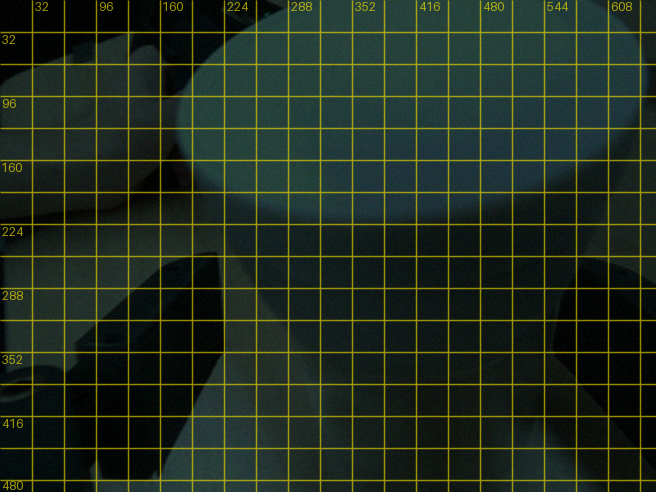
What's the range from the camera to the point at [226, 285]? 21.9 cm
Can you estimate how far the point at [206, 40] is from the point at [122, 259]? 12.1 cm
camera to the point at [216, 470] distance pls 16.2 cm
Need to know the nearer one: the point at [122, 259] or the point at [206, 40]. the point at [206, 40]
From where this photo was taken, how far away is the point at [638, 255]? 18.5 cm
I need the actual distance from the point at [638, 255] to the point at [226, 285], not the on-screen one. 18.7 cm
